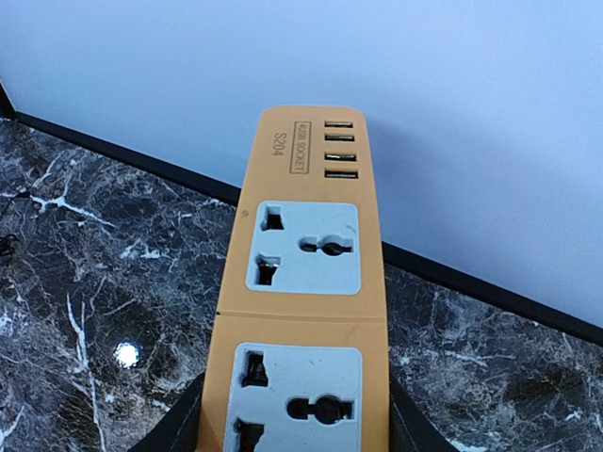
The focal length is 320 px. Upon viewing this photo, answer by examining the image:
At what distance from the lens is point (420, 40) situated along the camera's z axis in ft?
0.548

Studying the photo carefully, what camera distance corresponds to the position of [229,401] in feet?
0.244

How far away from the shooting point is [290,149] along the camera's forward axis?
132 millimetres

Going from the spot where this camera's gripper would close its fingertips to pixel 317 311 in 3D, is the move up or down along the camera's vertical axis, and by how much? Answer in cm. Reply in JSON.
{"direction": "up", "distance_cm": 2.8}

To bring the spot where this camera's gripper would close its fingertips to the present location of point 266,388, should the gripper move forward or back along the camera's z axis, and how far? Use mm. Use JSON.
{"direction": "back", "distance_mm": 17}

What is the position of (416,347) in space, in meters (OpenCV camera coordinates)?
(0.108, 0.105, 0.255)

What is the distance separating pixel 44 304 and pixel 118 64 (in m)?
0.261

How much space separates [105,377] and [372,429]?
0.819 feet

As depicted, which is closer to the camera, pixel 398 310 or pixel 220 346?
pixel 220 346

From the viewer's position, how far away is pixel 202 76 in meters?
0.258

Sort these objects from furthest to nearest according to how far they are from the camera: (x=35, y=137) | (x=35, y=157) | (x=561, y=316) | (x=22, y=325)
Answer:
(x=35, y=137) > (x=35, y=157) > (x=561, y=316) > (x=22, y=325)

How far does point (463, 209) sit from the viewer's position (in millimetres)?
252

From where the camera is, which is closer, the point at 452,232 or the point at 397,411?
the point at 397,411

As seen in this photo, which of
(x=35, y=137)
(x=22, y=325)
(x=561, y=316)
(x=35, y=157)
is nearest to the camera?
(x=22, y=325)

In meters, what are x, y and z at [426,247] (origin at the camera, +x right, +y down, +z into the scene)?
(0.133, 0.020, 0.303)

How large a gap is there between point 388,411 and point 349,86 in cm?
20.7

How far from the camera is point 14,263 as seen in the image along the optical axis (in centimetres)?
27.3

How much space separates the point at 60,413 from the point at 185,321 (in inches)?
5.89

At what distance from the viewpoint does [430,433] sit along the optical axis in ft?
0.198

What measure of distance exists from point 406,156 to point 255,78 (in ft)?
0.445

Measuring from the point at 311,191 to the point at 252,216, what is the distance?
0.077ft

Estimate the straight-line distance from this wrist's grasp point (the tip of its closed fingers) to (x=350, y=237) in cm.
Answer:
5.3

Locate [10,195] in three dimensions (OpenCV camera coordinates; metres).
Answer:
(-0.389, -0.044, 0.326)

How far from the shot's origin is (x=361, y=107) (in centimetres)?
22.5

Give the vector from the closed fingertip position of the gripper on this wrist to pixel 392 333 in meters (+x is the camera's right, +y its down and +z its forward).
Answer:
(0.086, 0.041, 0.169)

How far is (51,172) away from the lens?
0.350 metres

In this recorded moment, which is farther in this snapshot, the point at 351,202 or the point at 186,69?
the point at 186,69
